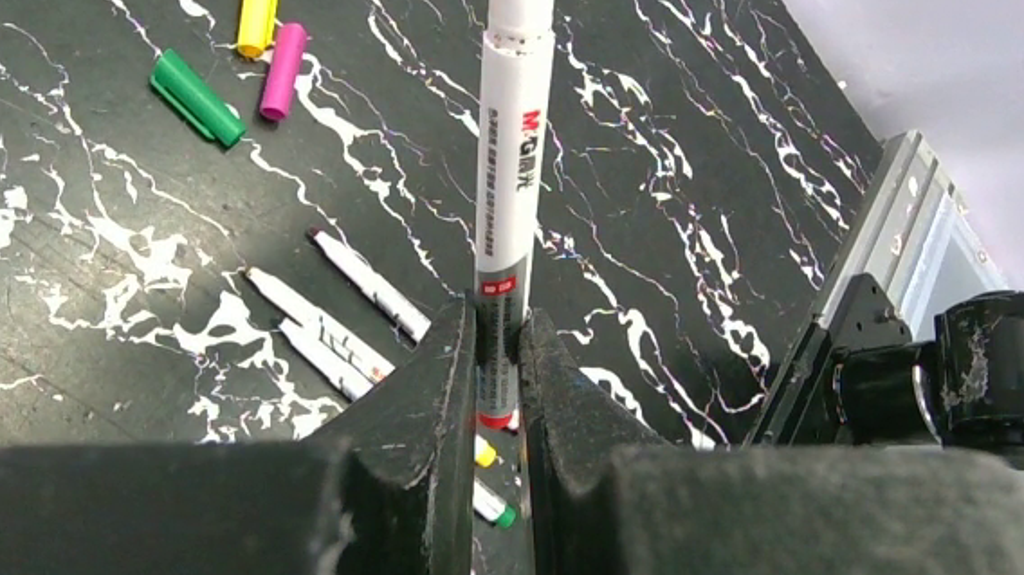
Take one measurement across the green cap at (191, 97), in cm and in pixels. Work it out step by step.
Real span ~ 4.0 cm
Opposite edges: (157, 63), (235, 141)
Apparent span = sqrt((235 - 157)**2 + (141 - 63)**2) = 110 px
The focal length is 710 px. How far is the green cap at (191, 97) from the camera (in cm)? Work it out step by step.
Depth = focal length * real span / apparent span = 710 * 4.0 / 110 = 25.8 cm
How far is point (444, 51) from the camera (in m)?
0.360
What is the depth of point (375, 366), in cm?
28.5
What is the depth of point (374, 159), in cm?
32.0
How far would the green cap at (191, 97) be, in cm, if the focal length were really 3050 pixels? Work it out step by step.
Depth = focal length * real span / apparent span = 3050 * 4.0 / 110 = 110.9 cm
